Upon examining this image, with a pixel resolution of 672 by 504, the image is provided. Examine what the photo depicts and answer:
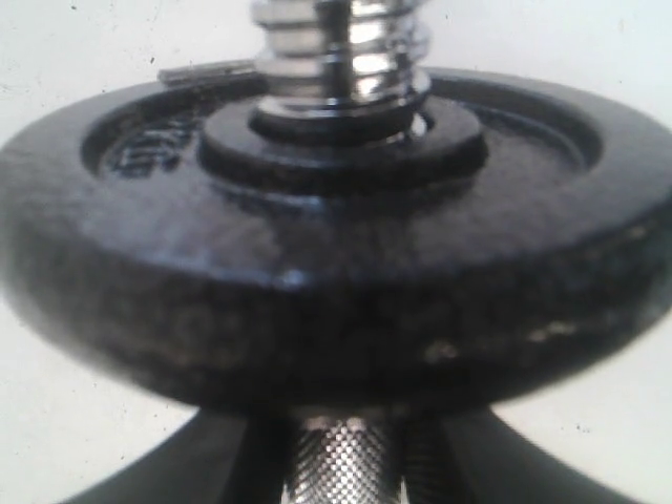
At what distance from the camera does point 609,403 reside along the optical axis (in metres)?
0.197

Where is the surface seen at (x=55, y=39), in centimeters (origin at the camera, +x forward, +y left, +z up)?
(16.7, 8.9, 6.1)

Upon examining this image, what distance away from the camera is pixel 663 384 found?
198 mm

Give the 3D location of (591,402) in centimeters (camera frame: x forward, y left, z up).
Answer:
(19.6, -9.7, -6.5)

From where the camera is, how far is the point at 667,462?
0.199 m

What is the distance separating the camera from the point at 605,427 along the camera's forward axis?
0.198 m

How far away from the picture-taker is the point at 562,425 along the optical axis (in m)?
0.196

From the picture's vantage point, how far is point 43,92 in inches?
6.72

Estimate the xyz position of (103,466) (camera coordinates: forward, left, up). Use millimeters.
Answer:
(203, 90, -93)

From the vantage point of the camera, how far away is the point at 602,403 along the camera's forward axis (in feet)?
0.645

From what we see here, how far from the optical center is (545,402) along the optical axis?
19.5cm

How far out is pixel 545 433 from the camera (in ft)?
0.644
